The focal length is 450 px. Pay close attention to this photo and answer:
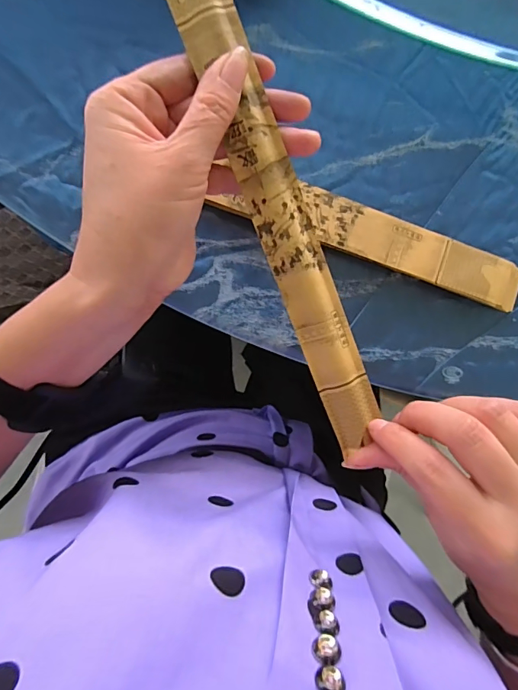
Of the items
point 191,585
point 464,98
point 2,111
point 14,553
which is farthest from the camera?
point 464,98

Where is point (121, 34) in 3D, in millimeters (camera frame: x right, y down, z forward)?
(-88, -200, 286)

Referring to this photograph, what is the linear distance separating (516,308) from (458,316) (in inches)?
1.64

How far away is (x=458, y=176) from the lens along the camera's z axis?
0.308 metres

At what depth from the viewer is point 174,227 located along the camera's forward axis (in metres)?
0.199

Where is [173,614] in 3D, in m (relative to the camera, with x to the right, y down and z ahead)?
(-0.034, 0.107, 0.184)

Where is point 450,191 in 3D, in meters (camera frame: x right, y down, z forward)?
(0.135, -0.109, 0.307)

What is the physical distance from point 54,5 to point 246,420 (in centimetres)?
34.4

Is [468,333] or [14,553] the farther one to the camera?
[468,333]

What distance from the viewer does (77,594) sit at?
18.8cm

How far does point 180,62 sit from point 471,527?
0.814 ft

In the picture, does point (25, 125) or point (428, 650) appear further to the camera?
point (25, 125)

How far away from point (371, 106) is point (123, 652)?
334 mm

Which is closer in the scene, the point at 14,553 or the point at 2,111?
the point at 14,553

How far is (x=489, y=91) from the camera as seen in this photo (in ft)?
1.006

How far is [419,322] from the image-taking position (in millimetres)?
307

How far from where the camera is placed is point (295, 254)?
22.3cm

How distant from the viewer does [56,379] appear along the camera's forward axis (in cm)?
24.3

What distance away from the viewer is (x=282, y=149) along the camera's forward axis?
21.6 centimetres

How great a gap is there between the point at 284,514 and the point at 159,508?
7.9 centimetres

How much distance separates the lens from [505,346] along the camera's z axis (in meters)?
0.310

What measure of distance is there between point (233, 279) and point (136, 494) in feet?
0.468

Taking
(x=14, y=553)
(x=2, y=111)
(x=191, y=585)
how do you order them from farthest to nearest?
(x=2, y=111)
(x=14, y=553)
(x=191, y=585)
